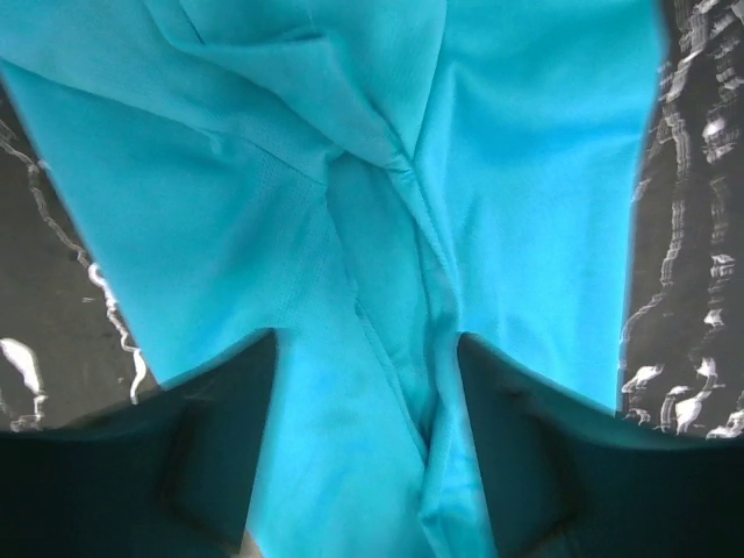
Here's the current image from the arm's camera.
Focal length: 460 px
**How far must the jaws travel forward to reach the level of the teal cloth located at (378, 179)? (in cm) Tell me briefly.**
6.7 centimetres forward.

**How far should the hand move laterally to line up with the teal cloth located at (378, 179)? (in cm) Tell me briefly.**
For the teal cloth located at (378, 179): 0.3 centimetres right.

